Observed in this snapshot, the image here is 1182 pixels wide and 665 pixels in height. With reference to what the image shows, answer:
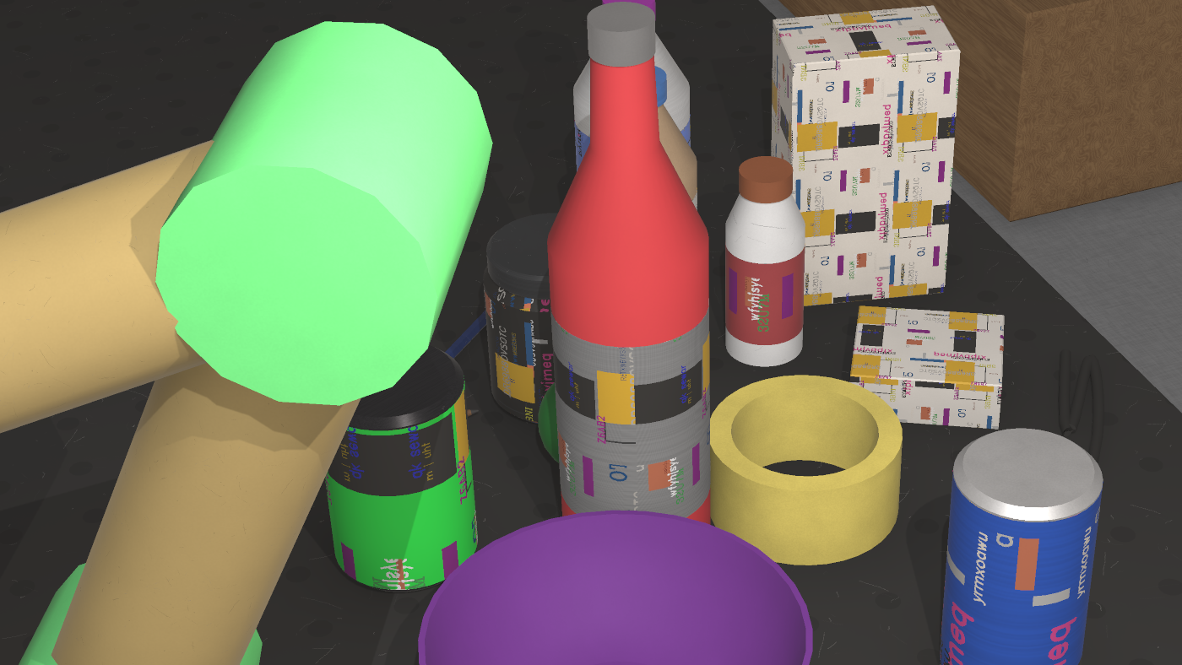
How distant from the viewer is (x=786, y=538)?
43.55 inches

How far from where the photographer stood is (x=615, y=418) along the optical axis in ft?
3.416

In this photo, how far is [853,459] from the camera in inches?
46.04

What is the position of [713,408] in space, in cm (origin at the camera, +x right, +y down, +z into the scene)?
(6.9, 4.3, 122.8)

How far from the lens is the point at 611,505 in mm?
1072

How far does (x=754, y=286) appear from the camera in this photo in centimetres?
123.1

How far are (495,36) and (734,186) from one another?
0.284m

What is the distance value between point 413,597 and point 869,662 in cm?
23.1

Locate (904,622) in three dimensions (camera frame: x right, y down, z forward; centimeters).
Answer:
(15.4, 14.3, 107.6)

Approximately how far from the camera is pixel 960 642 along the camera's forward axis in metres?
1.012

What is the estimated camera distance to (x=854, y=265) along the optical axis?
4.258 ft

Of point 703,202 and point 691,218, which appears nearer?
point 691,218

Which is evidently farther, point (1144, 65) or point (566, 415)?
point (1144, 65)

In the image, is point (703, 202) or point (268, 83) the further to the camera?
point (703, 202)

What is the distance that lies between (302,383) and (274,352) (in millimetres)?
13

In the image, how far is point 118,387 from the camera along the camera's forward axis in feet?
2.168

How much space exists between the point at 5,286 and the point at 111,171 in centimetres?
86.0
